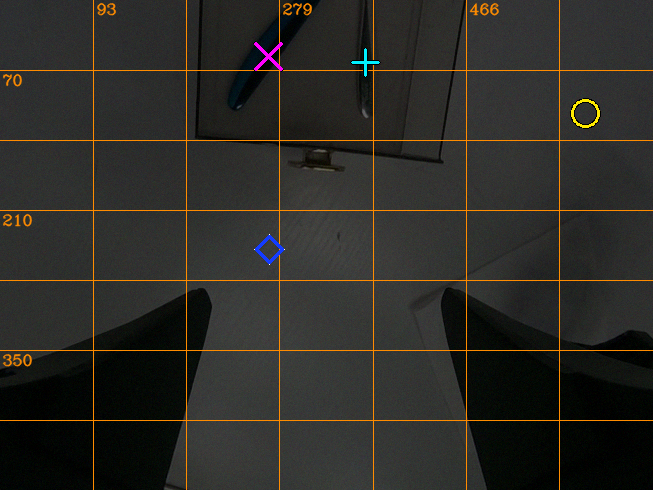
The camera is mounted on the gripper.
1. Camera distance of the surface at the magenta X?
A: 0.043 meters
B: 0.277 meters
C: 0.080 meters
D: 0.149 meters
B
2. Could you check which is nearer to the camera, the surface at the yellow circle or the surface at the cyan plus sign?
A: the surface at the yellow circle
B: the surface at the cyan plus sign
B
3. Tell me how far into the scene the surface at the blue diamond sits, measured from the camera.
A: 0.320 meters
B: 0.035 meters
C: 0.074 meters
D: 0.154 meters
A
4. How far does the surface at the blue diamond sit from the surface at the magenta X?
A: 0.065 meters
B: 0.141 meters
B
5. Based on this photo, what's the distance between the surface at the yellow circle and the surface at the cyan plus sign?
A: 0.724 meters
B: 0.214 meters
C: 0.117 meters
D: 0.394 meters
B
